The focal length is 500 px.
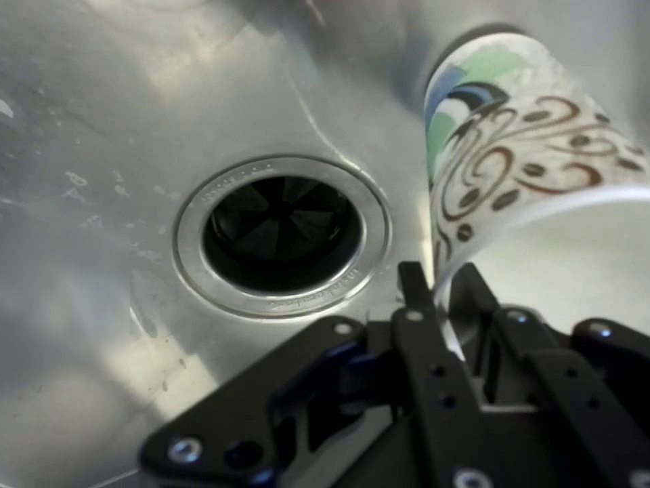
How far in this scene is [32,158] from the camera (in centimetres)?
21.7

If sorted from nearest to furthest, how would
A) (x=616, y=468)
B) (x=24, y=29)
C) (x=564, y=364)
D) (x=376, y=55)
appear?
(x=616, y=468) → (x=564, y=364) → (x=24, y=29) → (x=376, y=55)

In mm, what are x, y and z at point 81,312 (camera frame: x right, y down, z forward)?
(-136, 38, 284)

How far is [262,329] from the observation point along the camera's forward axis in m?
0.32

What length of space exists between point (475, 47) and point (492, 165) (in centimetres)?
8.9

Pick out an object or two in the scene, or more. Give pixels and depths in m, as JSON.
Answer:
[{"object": "drain", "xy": [282, 234], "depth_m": 0.308}]

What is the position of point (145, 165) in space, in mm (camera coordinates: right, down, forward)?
(-81, -36, 228)

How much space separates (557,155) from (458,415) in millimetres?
79

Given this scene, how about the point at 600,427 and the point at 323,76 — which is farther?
the point at 323,76

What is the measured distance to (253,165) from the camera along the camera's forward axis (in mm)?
238

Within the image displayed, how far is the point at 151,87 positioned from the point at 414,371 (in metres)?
0.17

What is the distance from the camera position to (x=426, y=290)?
14.5 cm

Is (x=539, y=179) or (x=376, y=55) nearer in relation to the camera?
(x=539, y=179)

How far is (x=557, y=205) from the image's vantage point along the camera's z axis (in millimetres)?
119

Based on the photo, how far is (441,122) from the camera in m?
0.18

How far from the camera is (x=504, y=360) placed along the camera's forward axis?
0.384ft

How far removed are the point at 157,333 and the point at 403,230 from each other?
0.16m

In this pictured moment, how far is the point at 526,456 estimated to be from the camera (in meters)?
0.08
